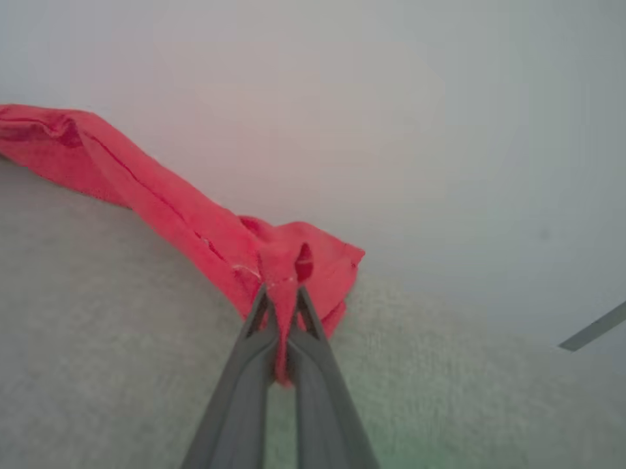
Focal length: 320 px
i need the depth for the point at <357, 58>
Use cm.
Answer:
Maybe 23.6 centimeters.
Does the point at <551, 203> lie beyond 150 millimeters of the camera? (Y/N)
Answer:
Y
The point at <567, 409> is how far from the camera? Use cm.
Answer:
The depth is 17.5 centimeters.
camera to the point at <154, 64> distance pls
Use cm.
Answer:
It's 27.8 centimeters away.
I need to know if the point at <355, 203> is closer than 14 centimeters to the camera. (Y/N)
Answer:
N
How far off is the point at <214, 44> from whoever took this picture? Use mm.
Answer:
About 254 millimeters.
